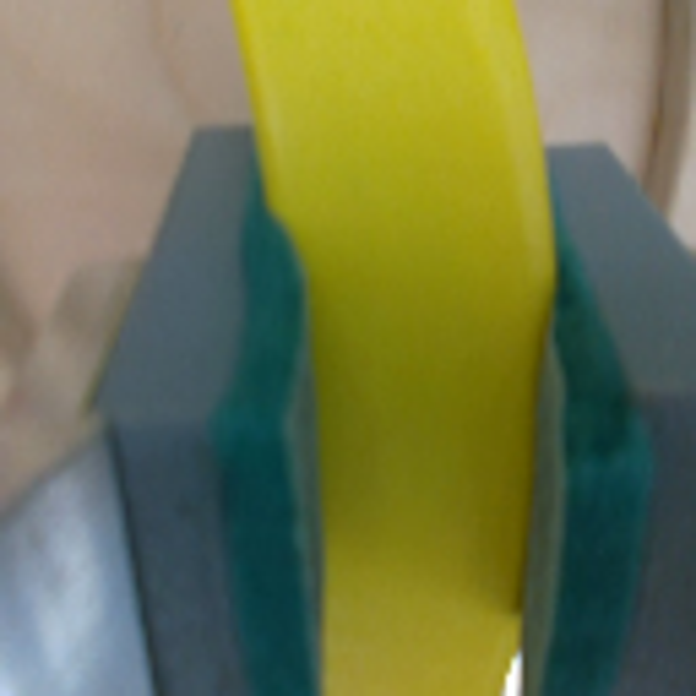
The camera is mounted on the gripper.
Q: From the camera's point of view, is the surface at (399, 519) or the surface at (111, 252) farther away?
A: surface at (111, 252)
Q: From the camera's point of view, is the surface at (415, 89) or the surface at (46, 40) farther away?
A: surface at (46, 40)
Q: From the camera's point of view, is the surface at (421, 318) or the surface at (160, 165) farther away?
A: surface at (160, 165)
Q: From the camera's point of view, is the yellow banana at (410, 247) or the surface at (84, 73) farther away?
A: surface at (84, 73)
